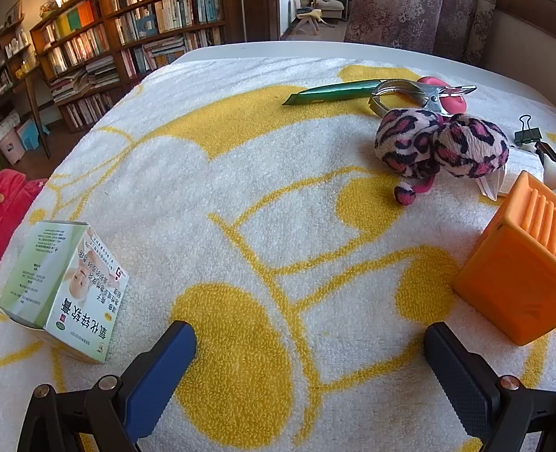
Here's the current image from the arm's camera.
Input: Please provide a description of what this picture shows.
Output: A two-fingered gripper is positioned over a table covered with a white and yellow patterned cloth, on which lie a small printed carton, an orange block-like object, a leopard-print plush item and a metal-handled tool with a green part, with bookshelves in the background.
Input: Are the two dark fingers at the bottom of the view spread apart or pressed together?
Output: The two fingers are spread apart.
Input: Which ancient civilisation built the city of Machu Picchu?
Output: The Inca civilisation
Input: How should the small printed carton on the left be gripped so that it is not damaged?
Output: Gently, by its opposite sides, without crushing it.
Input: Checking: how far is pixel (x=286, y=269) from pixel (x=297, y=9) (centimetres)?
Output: 388.4 cm
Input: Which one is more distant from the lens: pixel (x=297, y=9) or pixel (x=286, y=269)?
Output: Pixel (x=297, y=9)
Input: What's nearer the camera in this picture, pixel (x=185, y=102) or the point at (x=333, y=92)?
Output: The point at (x=333, y=92)
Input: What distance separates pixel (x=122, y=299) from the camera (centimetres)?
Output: 12.4 cm
